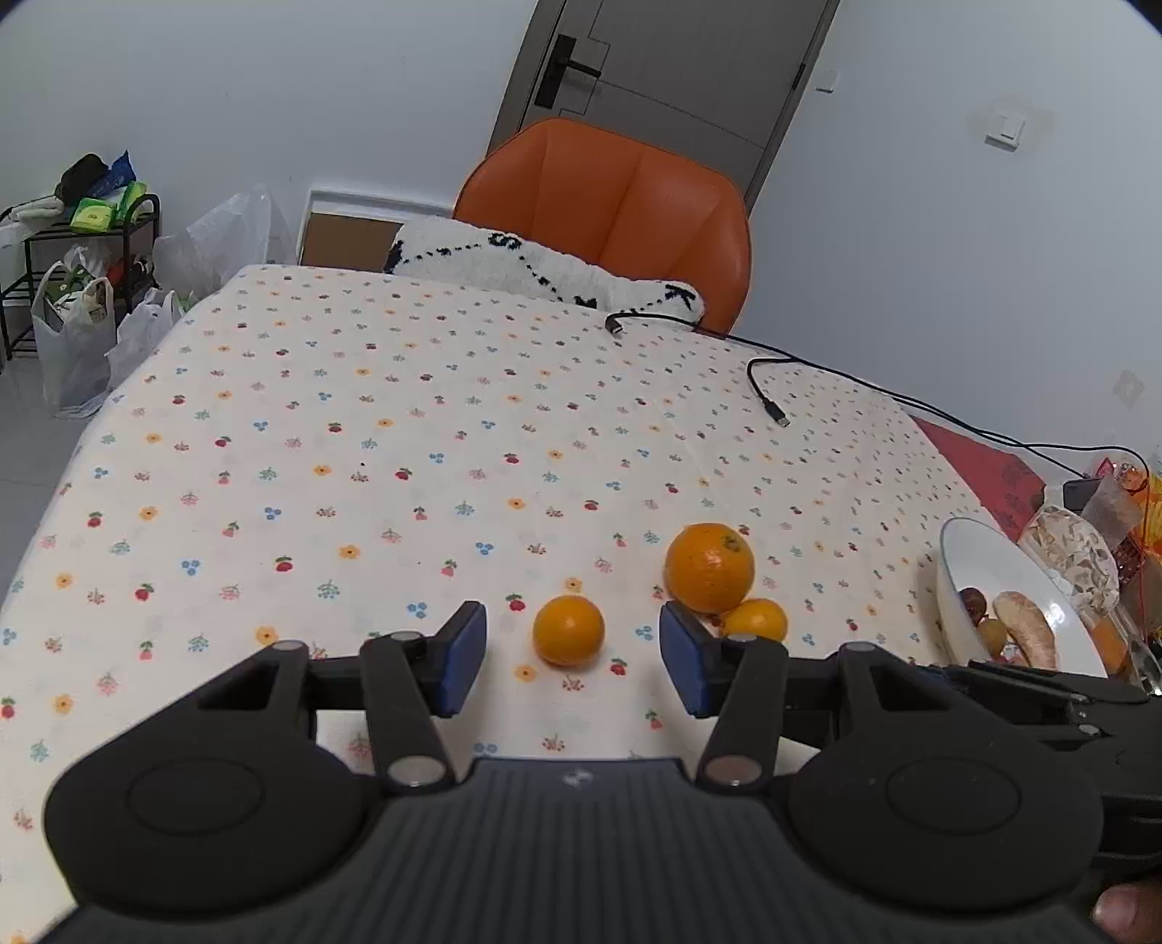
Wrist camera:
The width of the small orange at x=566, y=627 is 25 millimetres.
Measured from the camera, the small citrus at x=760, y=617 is 207 millimetres away.
